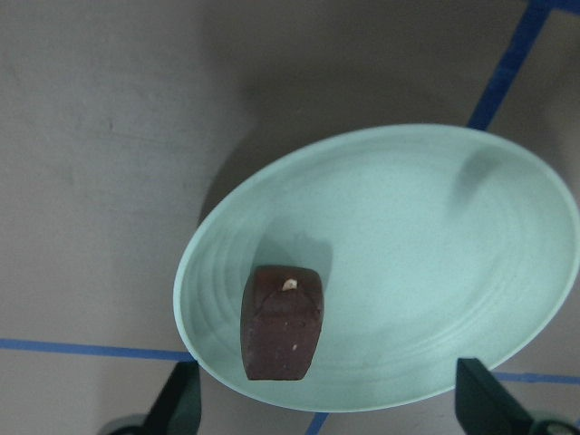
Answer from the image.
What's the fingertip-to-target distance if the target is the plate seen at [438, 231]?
4 inches
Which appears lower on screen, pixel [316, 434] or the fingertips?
pixel [316, 434]
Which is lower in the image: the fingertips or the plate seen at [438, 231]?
the fingertips
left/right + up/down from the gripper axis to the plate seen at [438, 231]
2 inches right; 2 inches up
